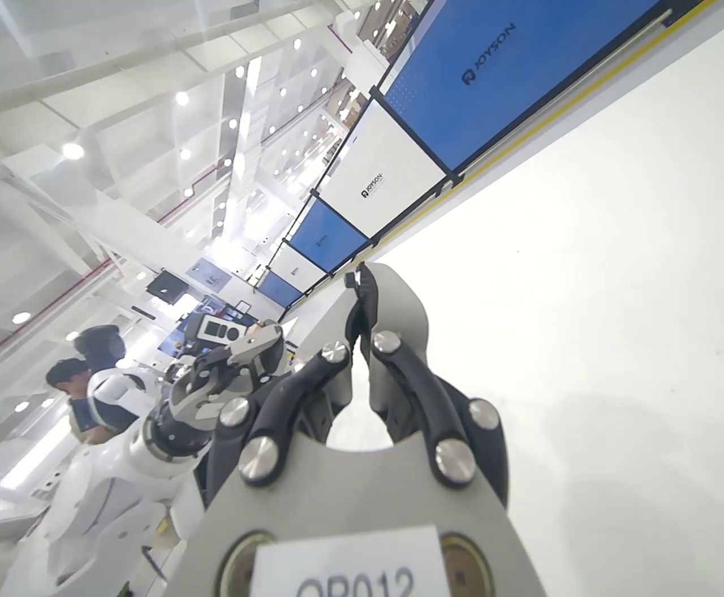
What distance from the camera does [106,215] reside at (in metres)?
4.630

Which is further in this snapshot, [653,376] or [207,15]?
[207,15]

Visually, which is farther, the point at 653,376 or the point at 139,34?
the point at 139,34

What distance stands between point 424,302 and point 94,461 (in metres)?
0.437

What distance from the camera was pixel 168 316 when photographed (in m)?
5.421

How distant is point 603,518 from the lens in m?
0.130

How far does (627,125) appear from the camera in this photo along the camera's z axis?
28.3 centimetres

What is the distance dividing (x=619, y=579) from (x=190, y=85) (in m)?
7.663

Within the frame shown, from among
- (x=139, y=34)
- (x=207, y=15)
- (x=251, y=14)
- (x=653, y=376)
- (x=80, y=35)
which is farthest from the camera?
(x=251, y=14)

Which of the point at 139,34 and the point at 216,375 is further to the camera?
the point at 139,34

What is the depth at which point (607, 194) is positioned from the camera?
9.82 inches

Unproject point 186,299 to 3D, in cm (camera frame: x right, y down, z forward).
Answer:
(-391.6, 27.5, 551.7)

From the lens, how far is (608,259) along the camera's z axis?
21.2 cm

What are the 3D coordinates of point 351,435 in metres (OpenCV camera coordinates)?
(-0.017, 0.198, 0.339)

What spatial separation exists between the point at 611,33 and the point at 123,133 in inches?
285.75

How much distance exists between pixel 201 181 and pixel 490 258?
850.7cm

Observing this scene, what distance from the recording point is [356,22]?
25.026 feet

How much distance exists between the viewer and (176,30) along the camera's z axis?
5183 millimetres

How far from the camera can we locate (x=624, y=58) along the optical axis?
4.661ft

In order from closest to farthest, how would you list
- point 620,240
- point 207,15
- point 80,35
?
point 620,240 < point 80,35 < point 207,15

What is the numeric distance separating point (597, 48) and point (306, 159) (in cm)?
730.1

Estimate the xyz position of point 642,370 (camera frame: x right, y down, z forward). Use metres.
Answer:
(0.168, 0.050, 0.154)

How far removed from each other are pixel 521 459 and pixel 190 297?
6670 mm
